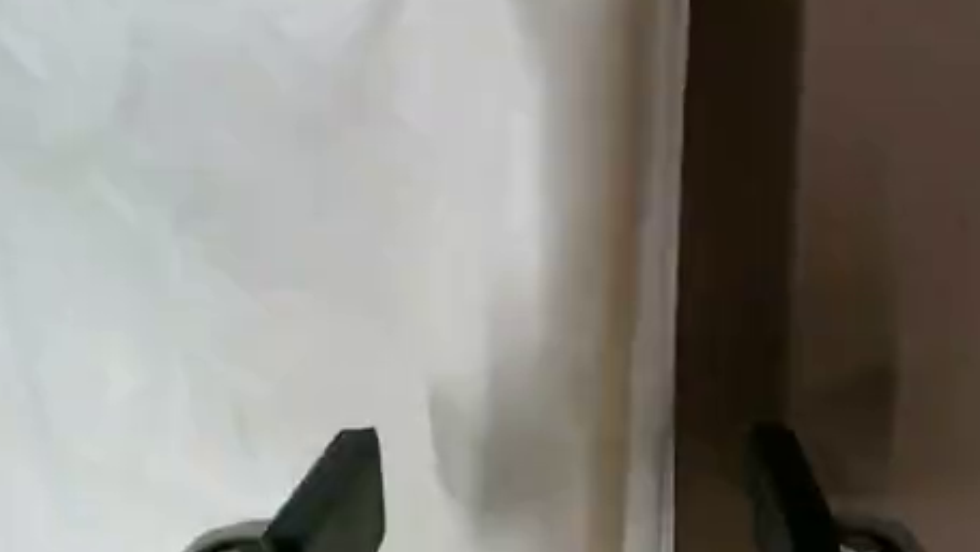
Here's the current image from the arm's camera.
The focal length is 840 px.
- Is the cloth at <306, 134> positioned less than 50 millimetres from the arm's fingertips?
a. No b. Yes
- a
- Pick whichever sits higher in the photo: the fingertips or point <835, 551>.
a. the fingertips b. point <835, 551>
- a
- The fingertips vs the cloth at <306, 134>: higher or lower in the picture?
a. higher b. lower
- b
